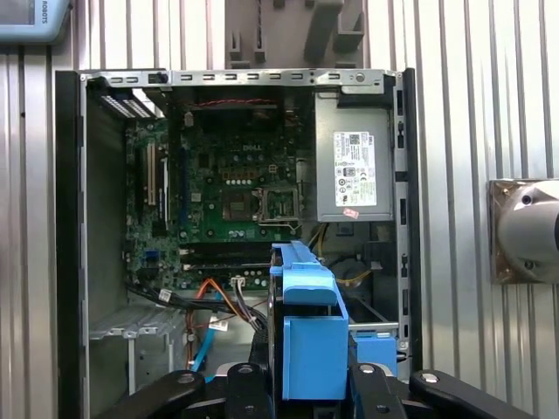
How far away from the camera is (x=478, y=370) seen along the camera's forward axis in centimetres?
52.1

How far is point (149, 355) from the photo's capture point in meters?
0.499

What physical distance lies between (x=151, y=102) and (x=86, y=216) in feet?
0.569

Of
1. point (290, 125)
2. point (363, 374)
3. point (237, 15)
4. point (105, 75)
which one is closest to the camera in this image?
point (363, 374)

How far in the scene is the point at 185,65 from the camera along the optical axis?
519 millimetres

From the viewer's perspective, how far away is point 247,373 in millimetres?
111

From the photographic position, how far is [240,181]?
491mm

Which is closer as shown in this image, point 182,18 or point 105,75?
point 105,75

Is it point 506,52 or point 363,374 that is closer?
point 363,374

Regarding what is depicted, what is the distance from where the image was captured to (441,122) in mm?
528

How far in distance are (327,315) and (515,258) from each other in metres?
0.509

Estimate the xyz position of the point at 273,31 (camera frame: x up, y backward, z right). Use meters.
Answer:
(0.272, -0.516, -0.005)

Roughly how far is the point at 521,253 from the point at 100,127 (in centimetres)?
58.4

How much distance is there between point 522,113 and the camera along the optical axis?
1.746 ft

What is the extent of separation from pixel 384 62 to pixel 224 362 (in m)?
0.513

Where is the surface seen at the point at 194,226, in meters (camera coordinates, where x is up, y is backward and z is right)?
(-0.018, -0.492, -0.118)

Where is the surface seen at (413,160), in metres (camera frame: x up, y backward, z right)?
(0.054, -0.349, 0.137)

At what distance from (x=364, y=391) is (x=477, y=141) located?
1.771 ft

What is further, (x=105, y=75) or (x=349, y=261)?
(x=349, y=261)

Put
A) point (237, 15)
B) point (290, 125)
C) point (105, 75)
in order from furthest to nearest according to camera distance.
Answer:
point (237, 15), point (290, 125), point (105, 75)

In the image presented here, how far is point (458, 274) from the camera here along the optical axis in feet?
1.716

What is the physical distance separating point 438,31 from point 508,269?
379mm

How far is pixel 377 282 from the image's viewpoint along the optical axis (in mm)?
459
